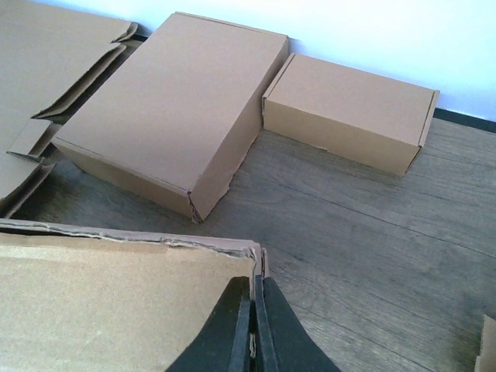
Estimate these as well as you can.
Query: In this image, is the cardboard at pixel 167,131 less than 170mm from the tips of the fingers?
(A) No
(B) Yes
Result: A
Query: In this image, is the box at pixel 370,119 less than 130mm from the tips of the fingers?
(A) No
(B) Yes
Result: A
